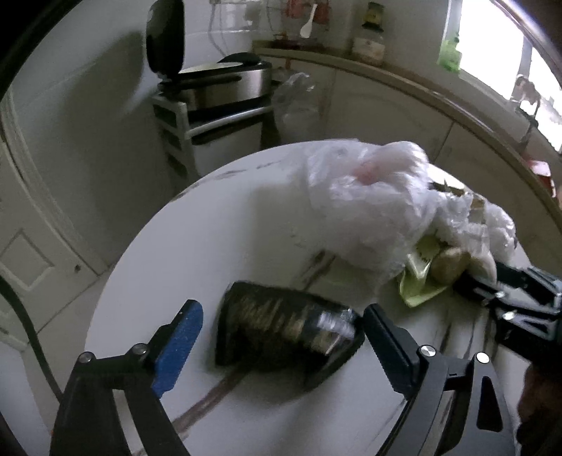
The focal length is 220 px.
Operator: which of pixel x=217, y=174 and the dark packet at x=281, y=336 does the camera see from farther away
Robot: pixel x=217, y=174
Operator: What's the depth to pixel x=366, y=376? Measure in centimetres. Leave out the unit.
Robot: 11.2
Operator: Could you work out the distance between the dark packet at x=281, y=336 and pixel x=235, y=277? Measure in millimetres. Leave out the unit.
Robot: 59
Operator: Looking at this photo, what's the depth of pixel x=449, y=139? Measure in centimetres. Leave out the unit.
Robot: 44.7
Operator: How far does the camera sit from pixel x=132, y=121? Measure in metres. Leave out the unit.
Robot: 0.577
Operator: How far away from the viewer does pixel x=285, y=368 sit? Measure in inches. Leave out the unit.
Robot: 4.5
